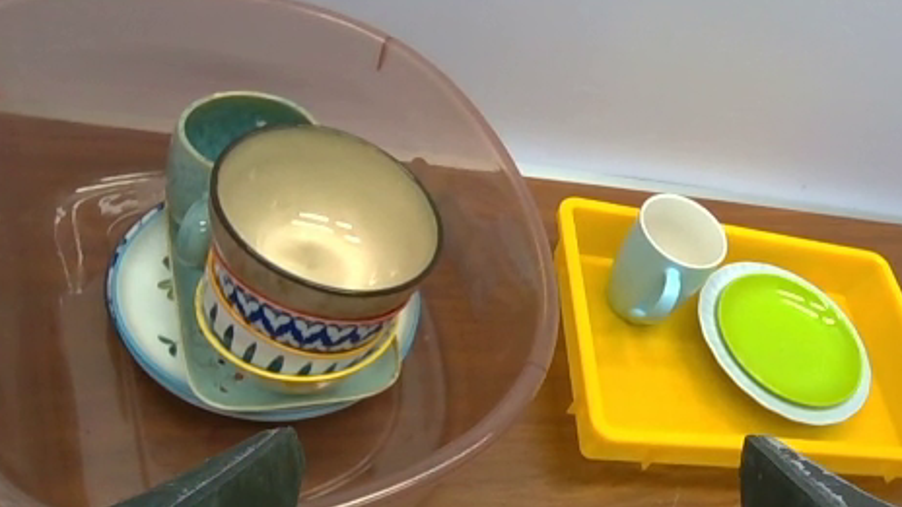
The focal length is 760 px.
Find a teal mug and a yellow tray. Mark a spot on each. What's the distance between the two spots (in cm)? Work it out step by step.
Teal mug: at (673, 249), depth ≈ 65.5 cm
Yellow tray: at (652, 395), depth ≈ 66.4 cm
Difference in the image plane ≈ 12.8 cm
Depth difference = 66.4 - 65.5 = 0.9 cm
Straight-line distance = √(difference in the image plane² + depth difference²) = √(12.8² + 0.9²) = 12.8 cm
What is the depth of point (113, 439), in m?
0.492
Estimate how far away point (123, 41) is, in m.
0.540
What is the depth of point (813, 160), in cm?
90.5
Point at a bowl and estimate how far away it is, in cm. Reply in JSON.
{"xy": [61, 84], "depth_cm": 55.2}
